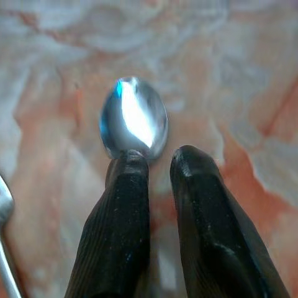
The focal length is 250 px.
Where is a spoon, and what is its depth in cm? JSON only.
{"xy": [134, 116], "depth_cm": 14.9}
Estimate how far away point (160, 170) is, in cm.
14.2
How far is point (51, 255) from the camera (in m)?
0.123
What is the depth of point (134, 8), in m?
0.259
